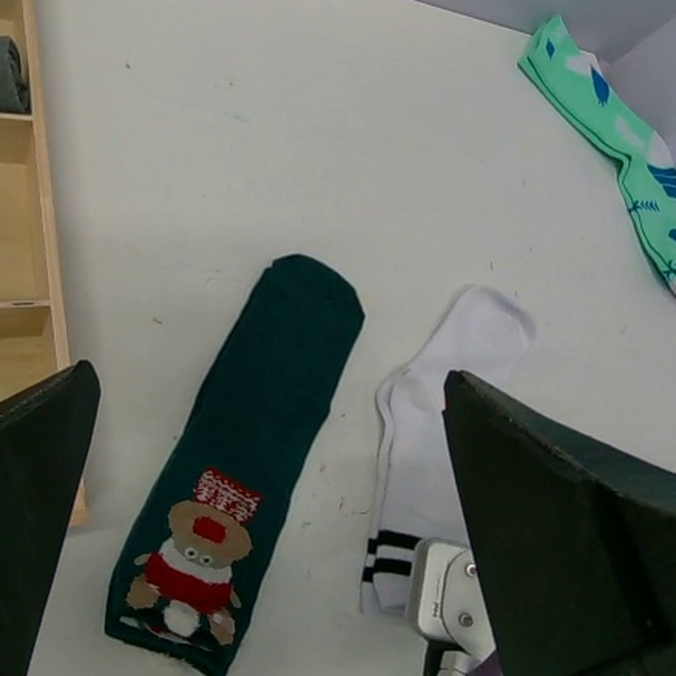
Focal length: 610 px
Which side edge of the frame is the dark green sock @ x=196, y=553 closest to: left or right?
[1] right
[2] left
[2]
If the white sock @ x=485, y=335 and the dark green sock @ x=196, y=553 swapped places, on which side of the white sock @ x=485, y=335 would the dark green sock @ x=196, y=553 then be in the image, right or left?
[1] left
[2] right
[2]
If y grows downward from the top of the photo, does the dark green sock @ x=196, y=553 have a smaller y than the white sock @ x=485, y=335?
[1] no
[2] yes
[1]
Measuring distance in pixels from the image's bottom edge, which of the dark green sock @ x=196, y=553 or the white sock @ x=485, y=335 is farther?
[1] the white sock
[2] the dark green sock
[1]
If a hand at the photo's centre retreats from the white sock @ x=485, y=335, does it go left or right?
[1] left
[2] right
[1]
